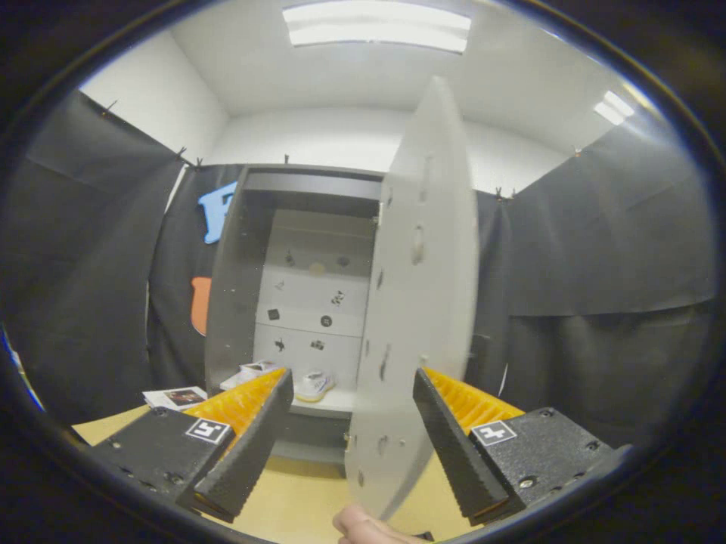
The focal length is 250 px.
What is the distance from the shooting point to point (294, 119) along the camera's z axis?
1.44m

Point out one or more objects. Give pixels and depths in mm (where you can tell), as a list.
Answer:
- tan floor (300, 499)
- grey shoe cabinet (238, 250): 585 mm
- printed card (175, 396): 580 mm

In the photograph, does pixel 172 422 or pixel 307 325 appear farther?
pixel 307 325

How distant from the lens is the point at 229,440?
6.0cm

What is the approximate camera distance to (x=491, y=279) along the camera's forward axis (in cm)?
112.6

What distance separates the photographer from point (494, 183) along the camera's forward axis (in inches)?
49.62

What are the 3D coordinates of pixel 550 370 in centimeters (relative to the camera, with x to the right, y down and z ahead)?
(87.4, 50.2, 80.2)

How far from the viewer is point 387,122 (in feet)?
4.77

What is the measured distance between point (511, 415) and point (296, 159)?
1.60 m

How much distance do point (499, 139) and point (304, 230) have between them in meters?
1.65

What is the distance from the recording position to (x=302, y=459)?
1.383 feet

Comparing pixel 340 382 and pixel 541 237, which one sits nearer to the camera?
pixel 340 382

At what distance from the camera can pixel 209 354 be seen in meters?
0.45

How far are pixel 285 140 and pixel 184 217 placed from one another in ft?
2.88

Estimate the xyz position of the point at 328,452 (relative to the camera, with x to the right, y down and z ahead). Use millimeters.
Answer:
(-83, 538, 471)

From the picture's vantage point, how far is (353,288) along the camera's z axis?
799mm

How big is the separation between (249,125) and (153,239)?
4.036 ft

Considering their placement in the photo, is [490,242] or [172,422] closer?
[172,422]
